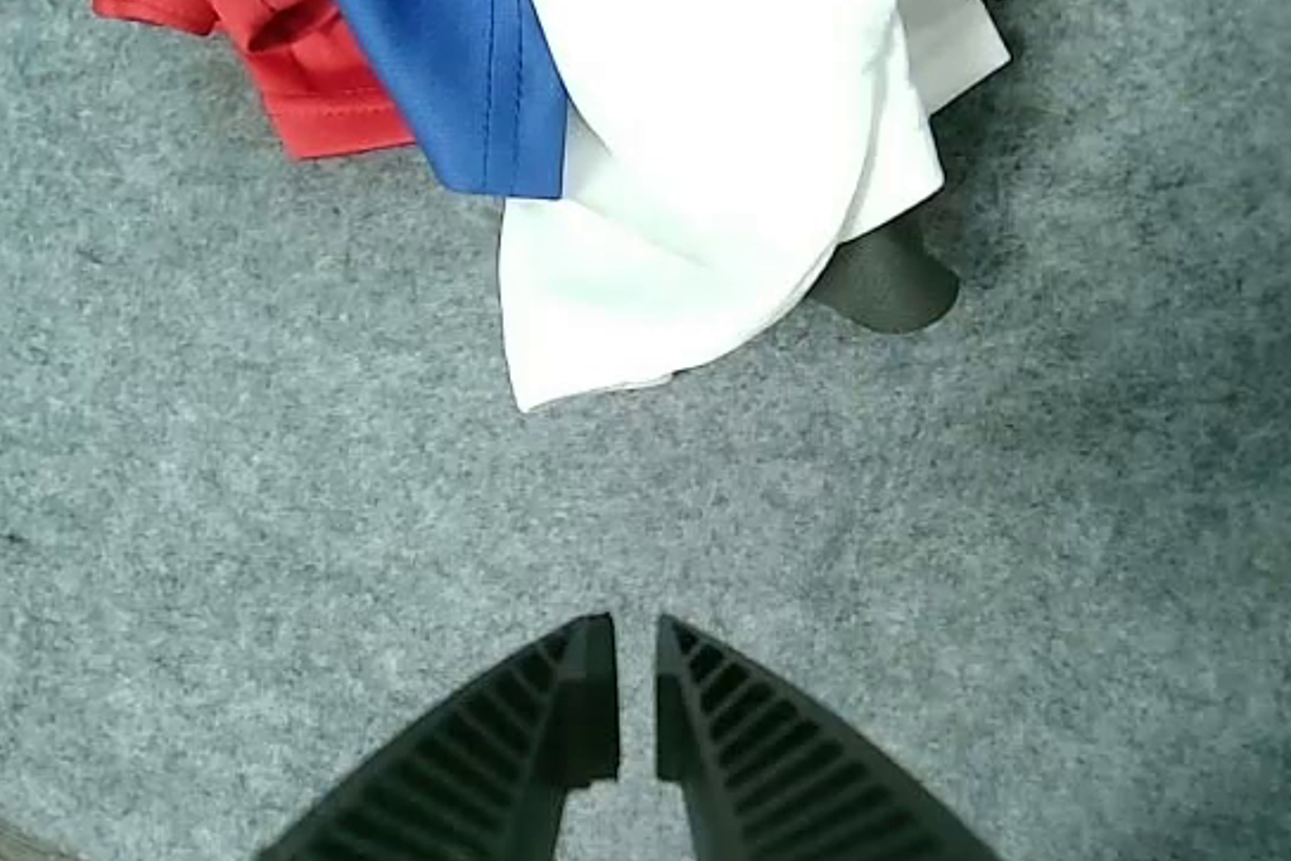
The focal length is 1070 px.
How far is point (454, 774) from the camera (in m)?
0.102
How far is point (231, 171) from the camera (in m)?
0.277
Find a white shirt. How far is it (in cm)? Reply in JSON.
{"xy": [732, 107], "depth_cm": 17.8}
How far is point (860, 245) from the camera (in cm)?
18.4
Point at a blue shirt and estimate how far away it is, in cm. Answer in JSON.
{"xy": [433, 36], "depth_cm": 21.0}
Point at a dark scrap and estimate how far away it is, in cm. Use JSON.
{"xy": [884, 285], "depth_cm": 18.9}
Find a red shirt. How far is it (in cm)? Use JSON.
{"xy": [243, 1], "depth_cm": 23.0}
